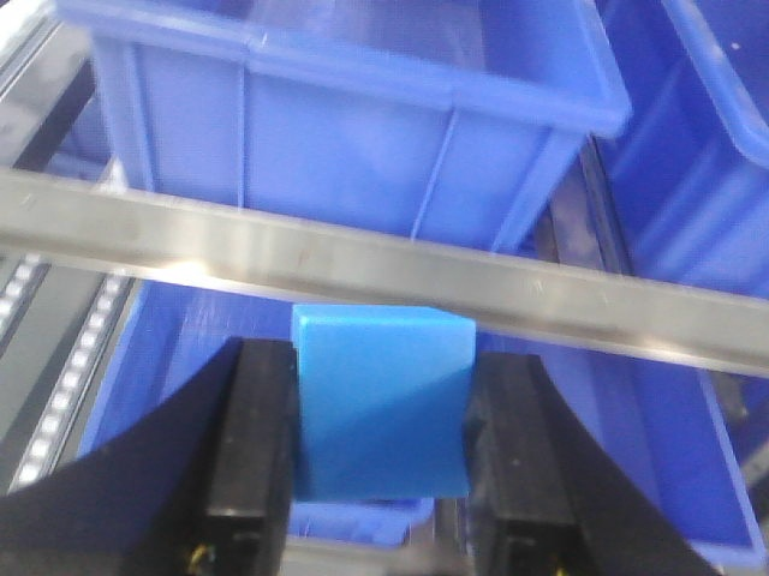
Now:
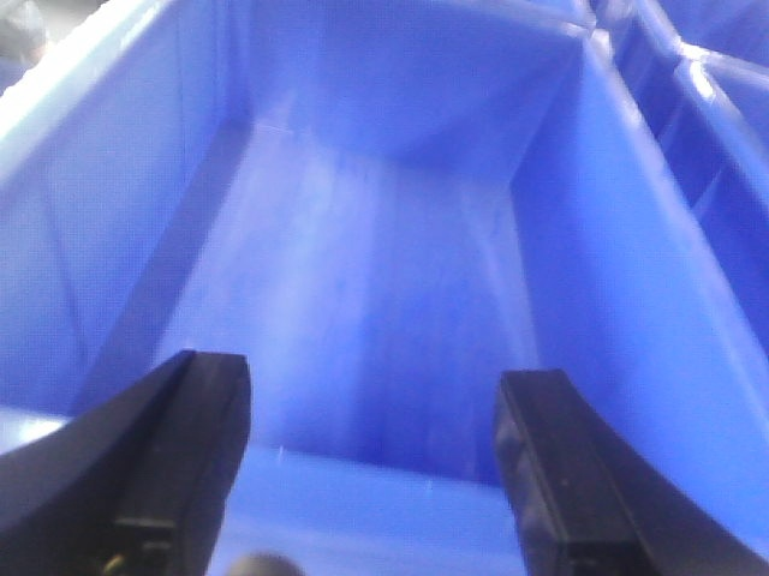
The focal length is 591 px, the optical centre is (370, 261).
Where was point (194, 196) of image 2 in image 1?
[231, 5]
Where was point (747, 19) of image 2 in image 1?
out of view
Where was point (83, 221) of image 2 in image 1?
out of view
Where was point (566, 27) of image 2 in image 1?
out of view
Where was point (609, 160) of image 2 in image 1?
out of view
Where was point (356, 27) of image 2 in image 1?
out of view
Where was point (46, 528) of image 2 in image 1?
on the gripper
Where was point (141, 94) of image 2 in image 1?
out of view
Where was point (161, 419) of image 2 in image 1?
on the gripper
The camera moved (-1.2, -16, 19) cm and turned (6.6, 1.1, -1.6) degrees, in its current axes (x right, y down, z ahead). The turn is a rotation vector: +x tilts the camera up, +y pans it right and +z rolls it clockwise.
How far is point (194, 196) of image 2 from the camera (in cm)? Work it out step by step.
Match in image 1: (231, 5)
Lens distortion: small
Corrected for the turn = (231, 5) rotated by (-6.6, -1.1, 1.6) degrees = (231, 78)
Shift in y = 78 - 196 = -118 px
Pixels from centre = 78 - 261 = -183 px
Depth = (focal length × move down - pixels from centre × move ahead) / shift = (591 × (-16) - (-183) × 19) / (-118) = (-9456 - (-3477)) / (-118) = -5979 / (-118) = 50.7 cm
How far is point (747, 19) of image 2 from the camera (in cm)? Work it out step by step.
Match in image 1: out of view, so can't triangulate
Depth ≈ 103.6 cm
